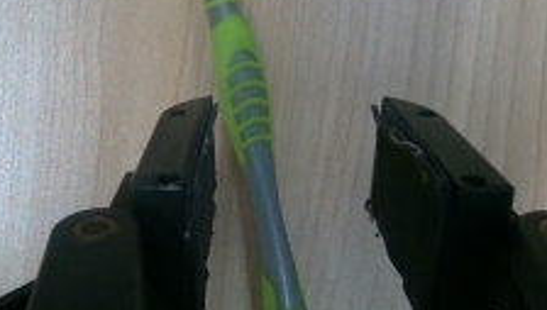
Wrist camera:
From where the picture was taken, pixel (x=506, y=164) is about 16.9 cm away.
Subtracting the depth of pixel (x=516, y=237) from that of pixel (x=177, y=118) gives 2.1 cm.
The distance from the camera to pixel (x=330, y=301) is 16.4 cm.
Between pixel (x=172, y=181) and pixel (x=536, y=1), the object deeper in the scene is pixel (x=536, y=1).
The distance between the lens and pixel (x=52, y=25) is 13.3 cm.
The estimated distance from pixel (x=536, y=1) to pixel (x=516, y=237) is 11.5 cm.
